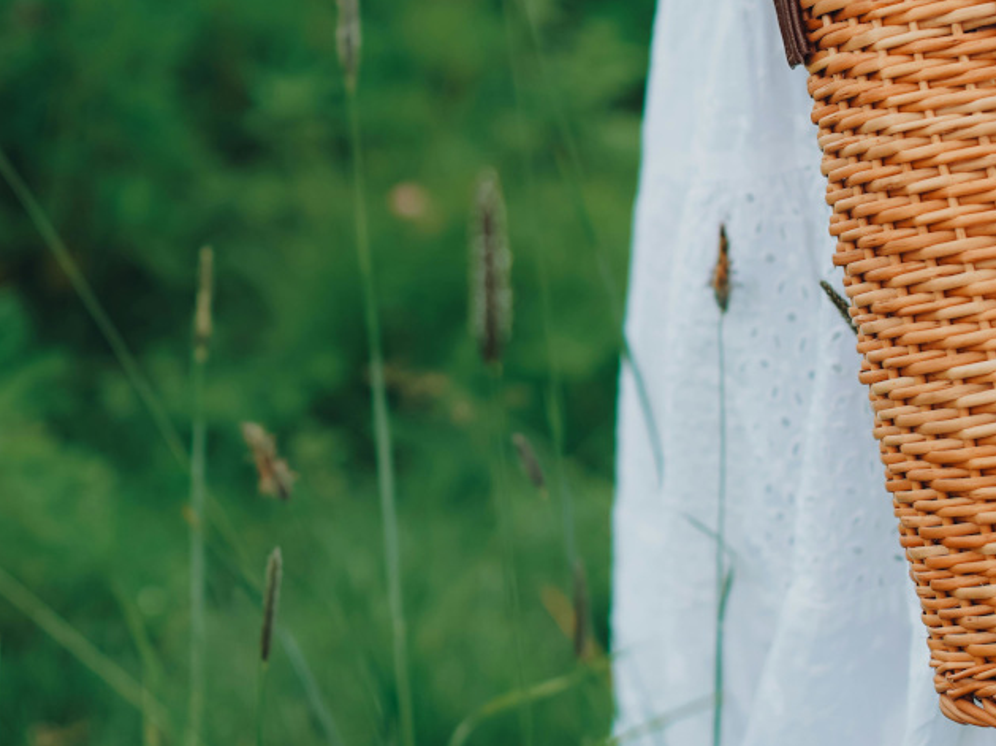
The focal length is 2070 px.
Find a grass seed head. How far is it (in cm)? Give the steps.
Pixel: (490, 270)
Endpoints: (486, 171), (494, 366)
Apparent span = √((494 − 486)² + (366 − 171)²) = 195 px
Physical span ≈ 8.0 cm
Distance from the camera = focal length × physical span / apparent span = 2070 × 8.0 / 195 = 84.9 cm
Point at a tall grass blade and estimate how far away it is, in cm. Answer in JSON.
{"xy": [380, 371], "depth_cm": 95.2}
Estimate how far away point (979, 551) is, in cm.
68.9
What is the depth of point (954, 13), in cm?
67.9
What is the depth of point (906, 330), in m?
0.693
